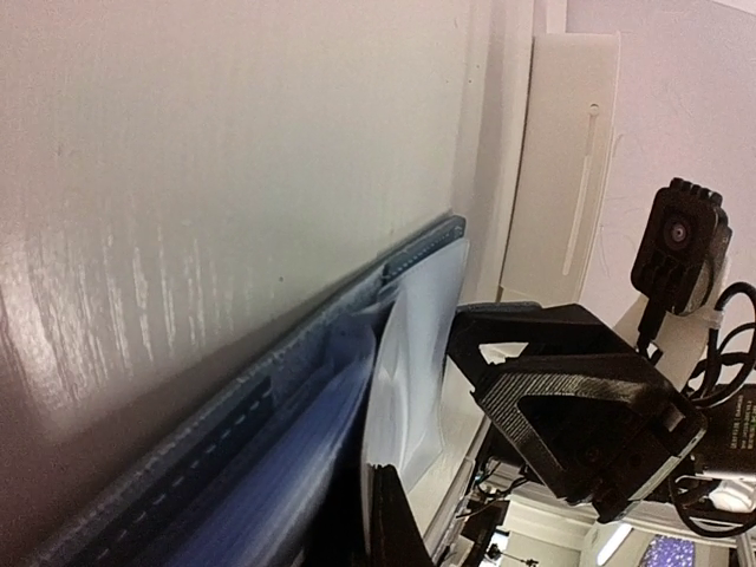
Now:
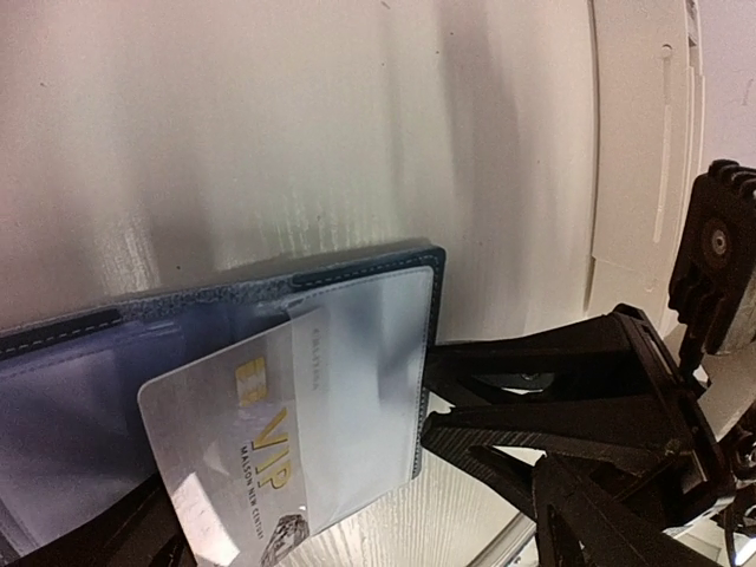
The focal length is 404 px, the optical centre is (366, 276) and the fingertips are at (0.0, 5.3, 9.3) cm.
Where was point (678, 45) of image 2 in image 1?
[605, 105]
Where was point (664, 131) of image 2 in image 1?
[582, 178]
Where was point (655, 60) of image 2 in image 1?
[582, 117]
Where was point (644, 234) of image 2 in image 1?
[553, 267]
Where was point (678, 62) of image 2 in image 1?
[603, 119]
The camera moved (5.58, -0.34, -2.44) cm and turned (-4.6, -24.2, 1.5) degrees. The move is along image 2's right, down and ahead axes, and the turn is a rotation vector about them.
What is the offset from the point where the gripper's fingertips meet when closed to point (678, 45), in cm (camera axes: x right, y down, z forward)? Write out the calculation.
In image 1: (605, 105)
Lens distortion: too large to triangulate
Estimated depth ≈ 15.0 cm
Right of the camera ≈ 17.2 cm
Down from the camera ≈ -12.7 cm
From the fingertips = (right, down, depth) - fingertips = (17.2, -12.7, 15.0) - (0.0, 5.3, 9.3) = (17.2, -18.0, 5.7) cm
Would the fingertips close on that exact spot? no
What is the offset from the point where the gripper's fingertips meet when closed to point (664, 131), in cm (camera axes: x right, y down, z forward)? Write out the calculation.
In image 1: (582, 178)
Lens distortion: too large to triangulate
Estimated depth ≈ 18.0 cm
Right of the camera ≈ 17.3 cm
Down from the camera ≈ -8.4 cm
From the fingertips = (right, down, depth) - fingertips = (17.3, -8.4, 18.0) - (0.0, 5.3, 9.3) = (17.3, -13.7, 8.7) cm
Would the fingertips close on that exact spot? no
